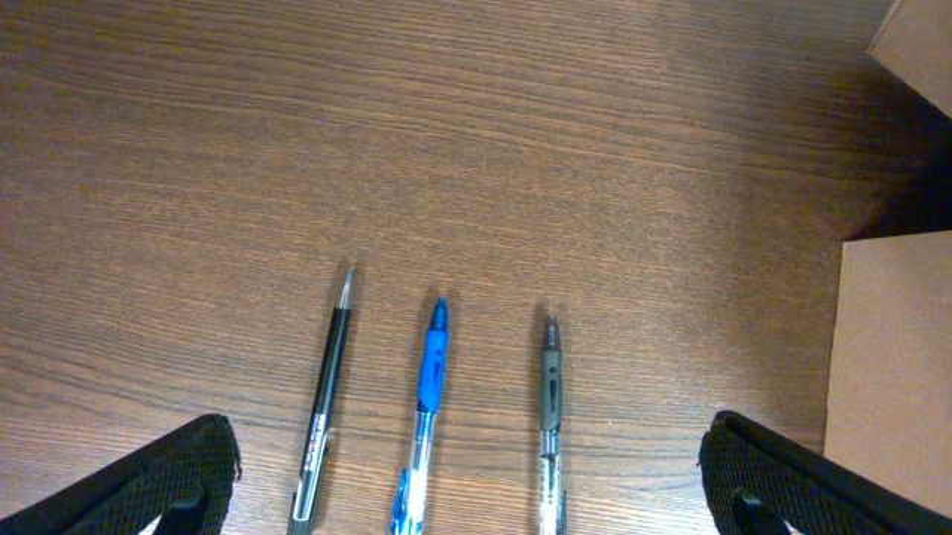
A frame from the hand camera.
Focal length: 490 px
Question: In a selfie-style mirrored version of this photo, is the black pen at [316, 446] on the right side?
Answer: yes

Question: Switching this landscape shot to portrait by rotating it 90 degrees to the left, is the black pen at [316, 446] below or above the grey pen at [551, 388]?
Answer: below

